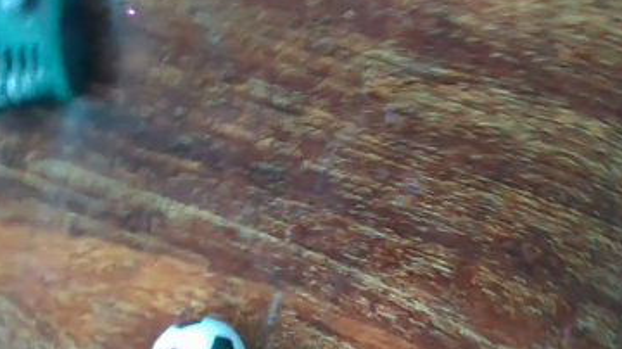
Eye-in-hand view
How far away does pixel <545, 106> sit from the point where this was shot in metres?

0.286

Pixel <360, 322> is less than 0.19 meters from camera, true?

No.

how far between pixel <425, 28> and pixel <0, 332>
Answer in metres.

0.199

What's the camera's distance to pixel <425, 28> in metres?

0.286

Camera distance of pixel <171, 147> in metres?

0.297

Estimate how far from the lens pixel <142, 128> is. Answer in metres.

0.297

